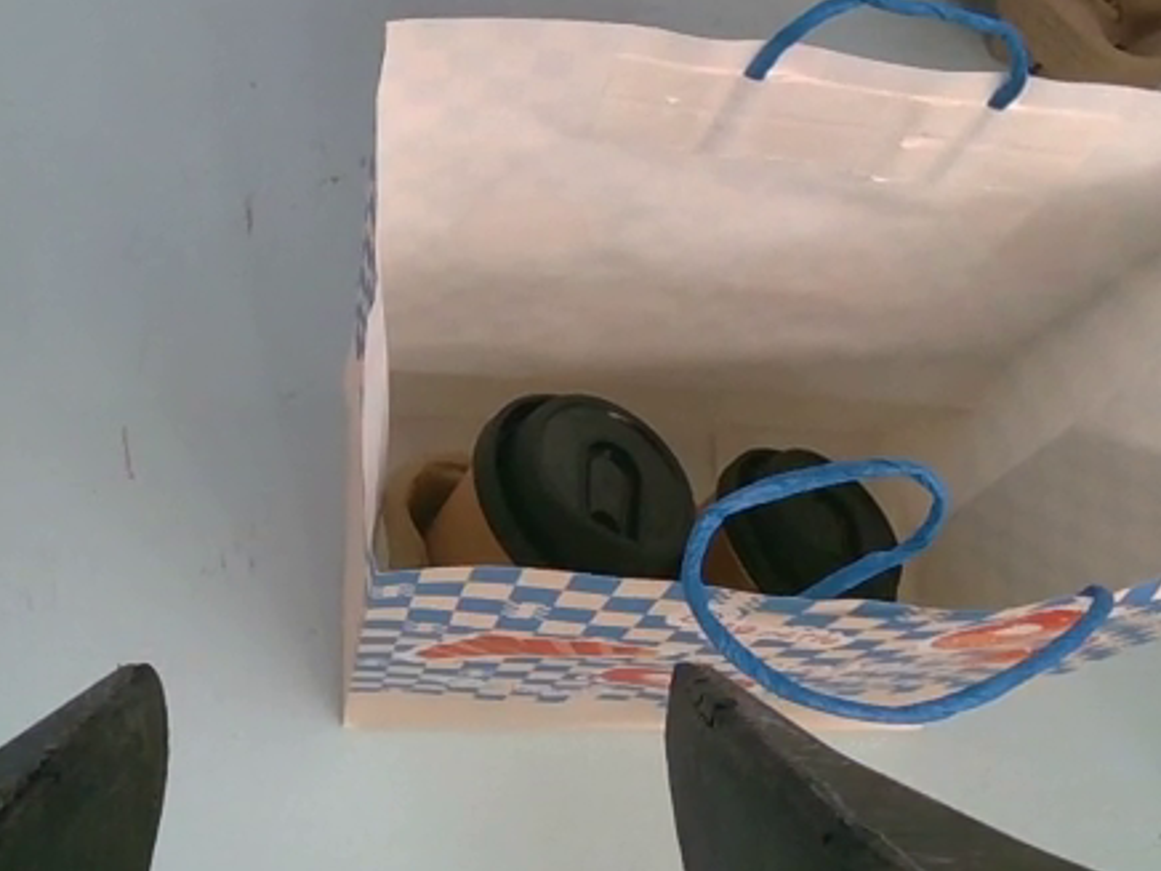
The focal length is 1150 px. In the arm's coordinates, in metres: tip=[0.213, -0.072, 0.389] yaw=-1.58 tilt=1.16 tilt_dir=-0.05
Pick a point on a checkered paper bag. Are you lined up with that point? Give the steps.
Checkered paper bag: pixel (824, 259)
Spot straight below the gripper: (344, 820)
Error right in the picture ~ 0.167 m
Error up in the picture ~ 0.192 m
Picture right, in the arm's axes = (cos(yaw), sin(yaw)) = (cos(-1.58), sin(-1.58)) = (-0.009, -1.000)
Picture up, in the arm's axes = (-sin(yaw), cos(yaw)) = (1.000, -0.009)
Move = error right * picture right + error up * picture up = 0.167 * (-0.009, -1.000) + 0.192 * (1.000, -0.009) = (0.190, -0.169) m
New position = tip + move = (0.213, -0.072) + (0.190, -0.169) = (0.403, -0.241) m
Distance to move = sqrt(0.190**2 + (-0.169)**2) = 0.254 m
Lined up (within 0.02 m)? 0.254 >= 0.02, so no
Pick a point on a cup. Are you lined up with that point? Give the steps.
Cup: pixel (573, 499)
Spot straight below the gripper: (344, 820)
Error right in the picture ~ 0.071 m
Error up in the picture ~ 0.098 m
Picture right, in the arm's axes = (cos(yaw), sin(yaw)) = (cos(-1.58), sin(-1.58)) = (-0.009, -1.000)
Picture up, in the arm's axes = (-sin(yaw), cos(yaw)) = (1.000, -0.009)
Move = error right * picture right + error up * picture up = 0.071 * (-0.009, -1.000) + 0.098 * (1.000, -0.009) = (0.097, -0.072) m
New position = tip + move = (0.213, -0.072) + (0.097, -0.072) = (0.310, -0.144) m
Distance to move = sqrt(0.097**2 + (-0.072)**2) = 0.121 m
Lined up (within 0.02 m)? 0.121 >= 0.02, so no
